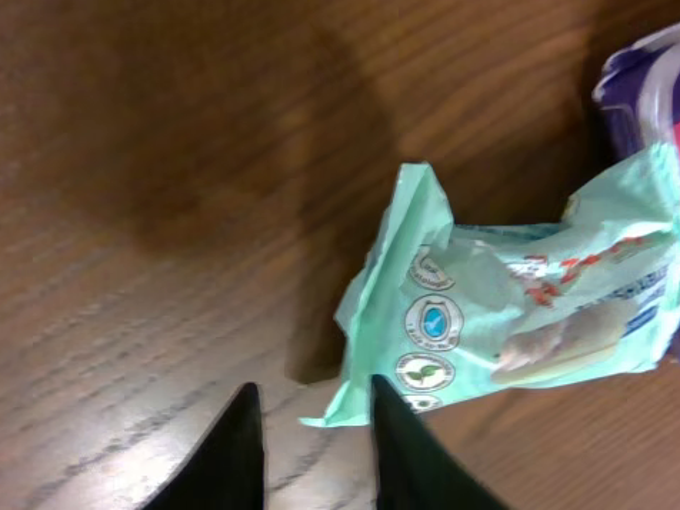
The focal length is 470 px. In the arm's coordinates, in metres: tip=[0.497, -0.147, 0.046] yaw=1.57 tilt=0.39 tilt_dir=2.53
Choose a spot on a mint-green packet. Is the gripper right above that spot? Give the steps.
Mint-green packet: pixel (457, 287)
Spot straight below the gripper: (266, 345)
Error right in the picture ≈ 0.041 m
Error up in the picture ≈ 0.024 m
Picture right, in the arm's axes = (cos(yaw), sin(yaw)) = (cos(1.57), sin(1.57)) = (0.001, 1.000)
Picture up, in the arm's axes = (-sin(yaw), cos(yaw)) = (-1.000, 0.001)
Move = error right × picture right + error up × picture up = 0.041 × (0.001, 1.000) + 0.024 × (-1.000, 0.001) = (-0.024, 0.041) m
Goal = tip + move = (0.497, -0.147) + (-0.024, 0.041) = (0.473, -0.106) m
Length of the move = √((-0.024)² + 0.041²) = 0.048 m
Lined up (within 0.02 m)? 0.048 ≥ 0.02, so no
